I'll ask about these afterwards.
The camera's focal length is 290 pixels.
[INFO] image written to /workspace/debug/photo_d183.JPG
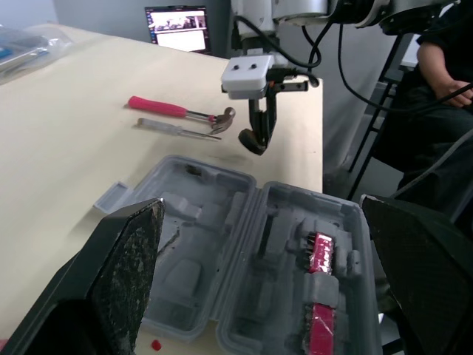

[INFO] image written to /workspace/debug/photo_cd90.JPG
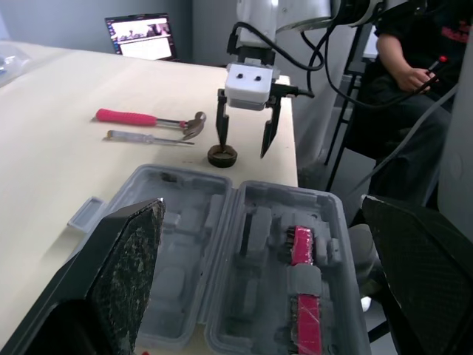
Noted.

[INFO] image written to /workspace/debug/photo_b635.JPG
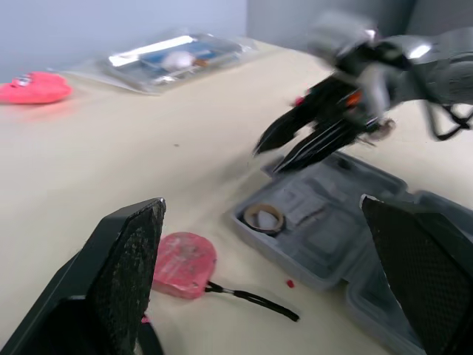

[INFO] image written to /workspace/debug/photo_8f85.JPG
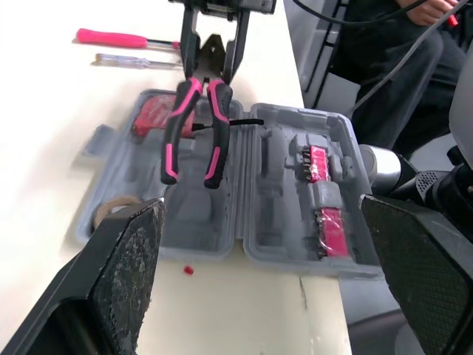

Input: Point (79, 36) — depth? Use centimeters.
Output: 41.0
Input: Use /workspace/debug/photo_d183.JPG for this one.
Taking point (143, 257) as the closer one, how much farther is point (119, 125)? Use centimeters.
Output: 34.4
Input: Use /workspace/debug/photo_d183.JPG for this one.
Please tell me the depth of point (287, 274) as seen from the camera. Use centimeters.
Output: 25.0
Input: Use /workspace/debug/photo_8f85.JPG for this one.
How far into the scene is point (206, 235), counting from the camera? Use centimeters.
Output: 22.3
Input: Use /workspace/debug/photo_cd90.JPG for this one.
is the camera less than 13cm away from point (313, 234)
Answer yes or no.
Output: No
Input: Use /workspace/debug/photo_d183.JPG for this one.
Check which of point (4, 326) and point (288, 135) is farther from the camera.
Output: point (288, 135)
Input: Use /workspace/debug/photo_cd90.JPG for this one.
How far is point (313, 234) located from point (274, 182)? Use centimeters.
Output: 9.7
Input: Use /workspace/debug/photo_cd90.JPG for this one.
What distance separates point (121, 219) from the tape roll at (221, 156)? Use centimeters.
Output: 32.3
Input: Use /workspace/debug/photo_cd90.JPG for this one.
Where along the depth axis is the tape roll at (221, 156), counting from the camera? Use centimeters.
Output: 39.4
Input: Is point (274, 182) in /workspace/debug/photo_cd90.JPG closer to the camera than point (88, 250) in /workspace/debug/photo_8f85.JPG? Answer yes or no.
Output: No
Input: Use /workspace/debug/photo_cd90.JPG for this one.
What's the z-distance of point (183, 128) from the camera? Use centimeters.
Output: 46.4
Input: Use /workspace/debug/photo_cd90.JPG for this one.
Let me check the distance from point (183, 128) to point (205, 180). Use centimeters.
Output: 15.5
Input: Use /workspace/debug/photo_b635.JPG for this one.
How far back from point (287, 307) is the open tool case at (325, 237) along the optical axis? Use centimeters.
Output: 5.0
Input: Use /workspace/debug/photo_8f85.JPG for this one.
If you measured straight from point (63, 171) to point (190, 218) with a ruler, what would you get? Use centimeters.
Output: 12.6
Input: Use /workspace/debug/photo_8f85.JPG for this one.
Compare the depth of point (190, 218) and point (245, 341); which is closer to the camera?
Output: point (245, 341)
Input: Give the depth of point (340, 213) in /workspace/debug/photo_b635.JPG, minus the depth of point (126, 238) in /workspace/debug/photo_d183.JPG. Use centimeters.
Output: 23.2
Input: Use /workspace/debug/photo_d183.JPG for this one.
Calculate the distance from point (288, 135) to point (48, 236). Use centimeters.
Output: 34.5
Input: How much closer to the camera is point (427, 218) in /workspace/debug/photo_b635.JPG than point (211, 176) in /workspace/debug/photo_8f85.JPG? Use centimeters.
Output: 15.7
